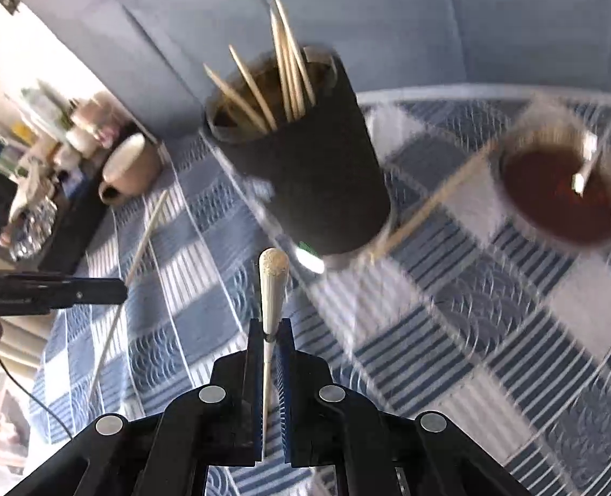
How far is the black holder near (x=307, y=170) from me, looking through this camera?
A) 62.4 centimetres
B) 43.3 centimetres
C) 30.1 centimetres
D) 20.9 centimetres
D
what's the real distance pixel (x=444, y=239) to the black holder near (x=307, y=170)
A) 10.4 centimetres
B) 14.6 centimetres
B
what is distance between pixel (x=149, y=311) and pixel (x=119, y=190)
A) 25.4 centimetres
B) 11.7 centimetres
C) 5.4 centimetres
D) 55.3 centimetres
A
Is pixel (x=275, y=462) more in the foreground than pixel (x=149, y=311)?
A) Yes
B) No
A
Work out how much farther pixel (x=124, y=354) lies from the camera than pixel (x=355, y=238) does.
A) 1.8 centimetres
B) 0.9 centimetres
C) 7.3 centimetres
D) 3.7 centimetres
C
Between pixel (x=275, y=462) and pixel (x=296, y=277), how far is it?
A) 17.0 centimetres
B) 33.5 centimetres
A
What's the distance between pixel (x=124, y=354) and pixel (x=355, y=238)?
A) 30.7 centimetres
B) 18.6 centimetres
A
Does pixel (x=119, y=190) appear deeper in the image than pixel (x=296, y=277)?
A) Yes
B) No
A
